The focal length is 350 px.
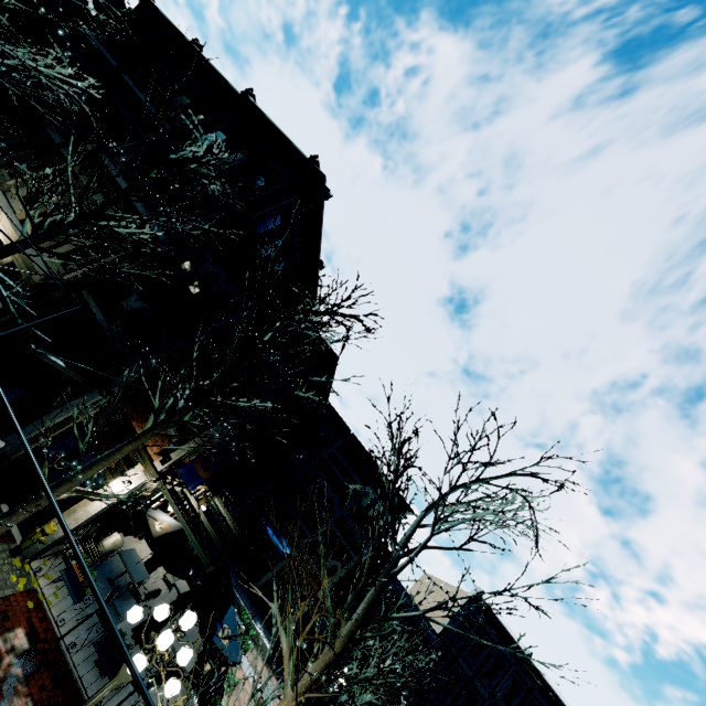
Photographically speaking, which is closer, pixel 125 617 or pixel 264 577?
pixel 125 617

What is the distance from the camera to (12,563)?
8.51 m

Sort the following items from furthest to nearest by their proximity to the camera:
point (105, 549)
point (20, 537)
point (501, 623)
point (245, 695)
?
1. point (501, 623)
2. point (245, 695)
3. point (105, 549)
4. point (20, 537)

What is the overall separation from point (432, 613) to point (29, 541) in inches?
1292

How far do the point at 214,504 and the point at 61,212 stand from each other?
1328 centimetres

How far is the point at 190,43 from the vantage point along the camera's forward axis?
17.4m

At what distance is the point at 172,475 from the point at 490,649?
28676mm

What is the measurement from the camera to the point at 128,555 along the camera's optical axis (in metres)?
11.8

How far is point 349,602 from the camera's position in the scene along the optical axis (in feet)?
18.3

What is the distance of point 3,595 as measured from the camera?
25.5 ft

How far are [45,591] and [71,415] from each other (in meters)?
4.51

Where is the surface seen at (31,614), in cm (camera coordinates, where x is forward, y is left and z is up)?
(813, 741, -604)

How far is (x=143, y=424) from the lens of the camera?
10680 mm

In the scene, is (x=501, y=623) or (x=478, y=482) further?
(x=501, y=623)

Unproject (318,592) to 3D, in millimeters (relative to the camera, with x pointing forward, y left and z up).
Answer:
(23328, 2296, -15856)

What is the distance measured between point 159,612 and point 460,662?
29113 millimetres

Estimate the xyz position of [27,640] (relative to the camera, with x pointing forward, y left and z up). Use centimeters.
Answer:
(766, 707, -624)

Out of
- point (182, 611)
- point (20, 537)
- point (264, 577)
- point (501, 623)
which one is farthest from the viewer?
point (501, 623)

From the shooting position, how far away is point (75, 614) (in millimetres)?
9305

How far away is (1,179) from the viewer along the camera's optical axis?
13.7m

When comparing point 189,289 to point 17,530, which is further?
point 189,289

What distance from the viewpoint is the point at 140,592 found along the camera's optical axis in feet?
41.9

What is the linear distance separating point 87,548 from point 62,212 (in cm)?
901
